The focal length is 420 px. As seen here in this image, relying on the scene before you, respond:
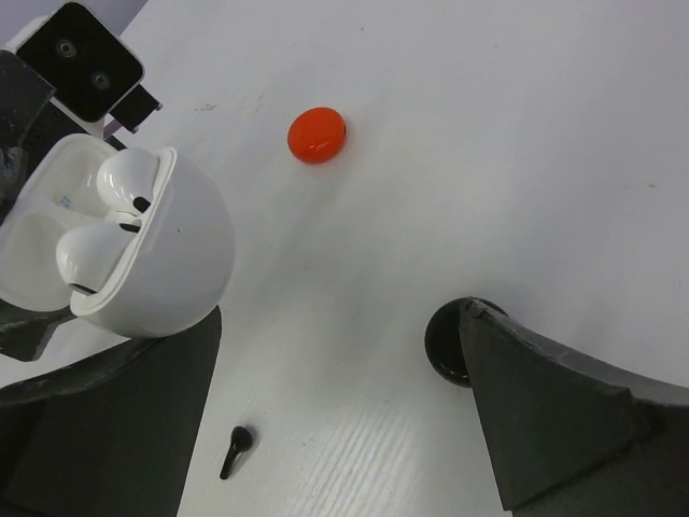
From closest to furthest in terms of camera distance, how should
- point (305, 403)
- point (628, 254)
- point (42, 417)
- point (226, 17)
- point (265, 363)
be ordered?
1. point (42, 417)
2. point (628, 254)
3. point (305, 403)
4. point (265, 363)
5. point (226, 17)

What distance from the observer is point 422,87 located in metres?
0.331

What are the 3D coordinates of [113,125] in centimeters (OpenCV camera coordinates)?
(-12.6, -7.3, 22.8)

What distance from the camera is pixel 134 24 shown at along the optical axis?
0.578 metres

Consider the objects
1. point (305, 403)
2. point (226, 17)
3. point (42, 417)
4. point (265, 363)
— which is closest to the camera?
point (42, 417)

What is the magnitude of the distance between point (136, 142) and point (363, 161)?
278 millimetres

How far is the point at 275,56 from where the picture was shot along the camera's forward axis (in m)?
0.422

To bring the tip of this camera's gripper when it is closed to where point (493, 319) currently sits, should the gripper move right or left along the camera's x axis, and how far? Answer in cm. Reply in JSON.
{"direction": "right", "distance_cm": 4.5}

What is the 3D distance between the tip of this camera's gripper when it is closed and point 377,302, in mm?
124

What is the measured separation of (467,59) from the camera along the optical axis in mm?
325

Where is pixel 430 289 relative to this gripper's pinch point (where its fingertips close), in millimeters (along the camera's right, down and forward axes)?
(55, 1, 112)

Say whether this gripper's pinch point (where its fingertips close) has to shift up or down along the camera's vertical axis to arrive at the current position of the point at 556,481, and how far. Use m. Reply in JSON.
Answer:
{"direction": "down", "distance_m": 0.027}

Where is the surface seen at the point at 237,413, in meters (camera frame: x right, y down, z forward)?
(-0.071, 0.101, 0.277)

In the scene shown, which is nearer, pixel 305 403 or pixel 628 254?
pixel 628 254

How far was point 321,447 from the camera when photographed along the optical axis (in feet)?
0.810

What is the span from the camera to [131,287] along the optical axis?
86mm

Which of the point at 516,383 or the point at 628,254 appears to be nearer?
the point at 516,383

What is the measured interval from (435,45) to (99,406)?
35.8cm

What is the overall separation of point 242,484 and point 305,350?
88 millimetres

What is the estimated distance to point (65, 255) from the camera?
0.281 feet

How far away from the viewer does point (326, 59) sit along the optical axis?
1.277 ft

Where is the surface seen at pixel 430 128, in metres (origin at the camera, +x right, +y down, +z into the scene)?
(0.064, -0.097, 0.312)

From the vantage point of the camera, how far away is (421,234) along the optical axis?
0.279m

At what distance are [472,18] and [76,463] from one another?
1.270ft

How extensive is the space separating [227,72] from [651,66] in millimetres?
372

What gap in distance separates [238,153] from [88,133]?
0.589 ft

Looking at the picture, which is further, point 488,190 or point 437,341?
point 488,190
